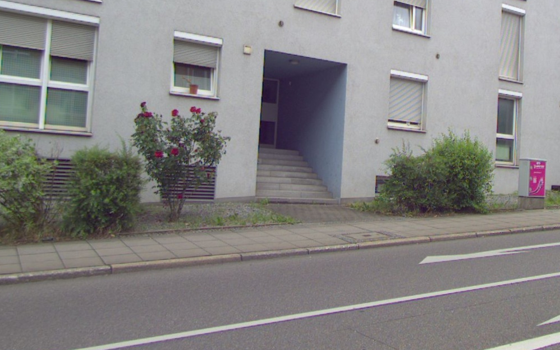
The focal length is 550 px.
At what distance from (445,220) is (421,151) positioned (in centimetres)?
226

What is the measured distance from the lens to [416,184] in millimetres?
12925

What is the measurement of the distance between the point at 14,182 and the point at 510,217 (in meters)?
9.76

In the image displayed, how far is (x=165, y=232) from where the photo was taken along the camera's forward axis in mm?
9658

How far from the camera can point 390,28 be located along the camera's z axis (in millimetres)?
15408

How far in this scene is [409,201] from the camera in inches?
525

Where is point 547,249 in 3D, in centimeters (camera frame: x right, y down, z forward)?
(422, 113, 854)

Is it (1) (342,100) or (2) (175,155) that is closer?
(2) (175,155)

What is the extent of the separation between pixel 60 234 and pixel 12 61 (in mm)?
4198

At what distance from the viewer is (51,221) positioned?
9.46 m

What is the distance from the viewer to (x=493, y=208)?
527 inches

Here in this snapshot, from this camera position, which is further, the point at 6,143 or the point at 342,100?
the point at 342,100

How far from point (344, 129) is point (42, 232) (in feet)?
26.9

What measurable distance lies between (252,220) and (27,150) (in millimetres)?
4120

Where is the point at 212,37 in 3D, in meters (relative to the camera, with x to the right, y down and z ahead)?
(-1.58, -3.12, 13.01)

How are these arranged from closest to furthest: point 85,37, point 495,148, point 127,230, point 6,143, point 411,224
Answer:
point 6,143, point 127,230, point 411,224, point 85,37, point 495,148

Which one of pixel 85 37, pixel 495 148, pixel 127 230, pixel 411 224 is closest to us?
pixel 127 230

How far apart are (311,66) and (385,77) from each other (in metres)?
2.23

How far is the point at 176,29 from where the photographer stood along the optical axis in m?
12.6

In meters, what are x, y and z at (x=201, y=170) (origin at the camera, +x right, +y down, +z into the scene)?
(-1.48, -0.08, 10.71)

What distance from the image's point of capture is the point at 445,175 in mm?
13117

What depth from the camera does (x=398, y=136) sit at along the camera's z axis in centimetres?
1571

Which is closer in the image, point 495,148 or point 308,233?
point 308,233
